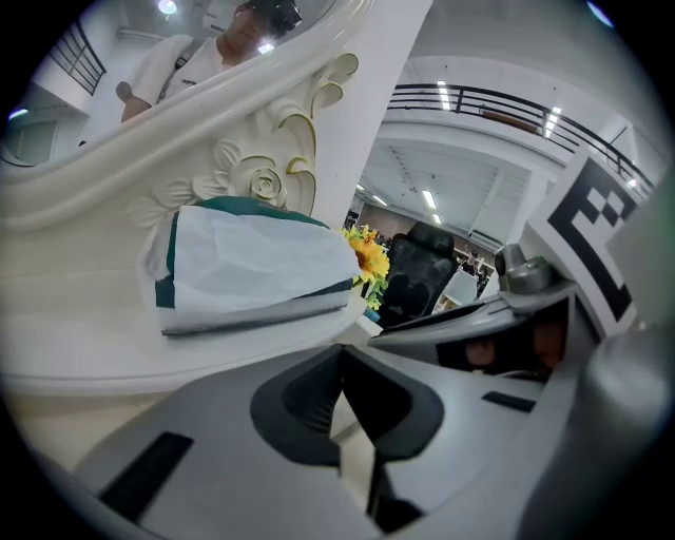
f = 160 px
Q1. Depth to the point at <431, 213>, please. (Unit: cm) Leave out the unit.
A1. 428.9

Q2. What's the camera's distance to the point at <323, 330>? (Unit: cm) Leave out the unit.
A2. 13.9

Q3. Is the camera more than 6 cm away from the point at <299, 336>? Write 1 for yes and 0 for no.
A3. 1

